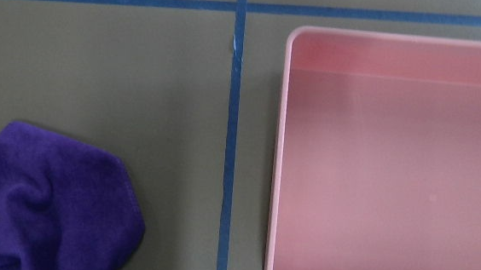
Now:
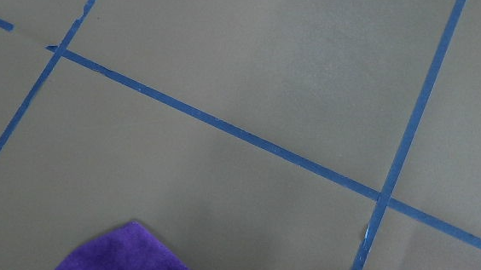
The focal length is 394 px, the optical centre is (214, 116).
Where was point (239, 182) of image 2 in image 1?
[100, 45]
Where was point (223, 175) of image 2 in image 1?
[82, 44]
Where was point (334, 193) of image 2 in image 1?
[194, 20]
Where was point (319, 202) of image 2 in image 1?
[182, 33]
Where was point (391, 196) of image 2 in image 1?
[247, 1]
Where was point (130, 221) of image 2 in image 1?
[10, 122]
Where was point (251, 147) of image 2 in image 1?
[100, 7]
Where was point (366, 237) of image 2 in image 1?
[235, 48]
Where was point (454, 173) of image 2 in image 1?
out of view
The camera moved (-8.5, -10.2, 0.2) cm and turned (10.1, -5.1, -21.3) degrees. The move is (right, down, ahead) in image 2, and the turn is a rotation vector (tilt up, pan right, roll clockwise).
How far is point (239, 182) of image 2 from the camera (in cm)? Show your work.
Match in image 1: (100, 45)
Lens distortion: small
Corrected for the turn = (100, 45) rotated by (-10.1, 5.1, 21.3) degrees = (158, 86)
Shift in y = 86 − 182 = -96 px
Pixels from centre = 86 − 116 = -30 px
Depth = (focal length × move down − pixels from centre × move ahead) ÷ shift = (394 × (-10.2) − (-30) × 0.2) ÷ (-96) = (-4018.8 − (-6)) ÷ (-96) = -4012.8 ÷ (-96) = 41.8 cm
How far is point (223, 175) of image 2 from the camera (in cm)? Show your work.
Match in image 1: (82, 44)
Lens distortion: small
Corrected for the turn = (82, 44) rotated by (-10.1, 5.1, 21.3) degrees = (143, 79)
Shift in y = 79 − 175 = -96 px
Pixels from centre = 79 − 116 = -37 px
Depth = (focal length × move down − pixels from centre × move ahead) ÷ shift = (394 × (-10.2) − (-37) × 0.2) ÷ (-96) = (-4018.8 − (-7.4)) ÷ (-96) = -4011.4 ÷ (-96) = 41.8 cm
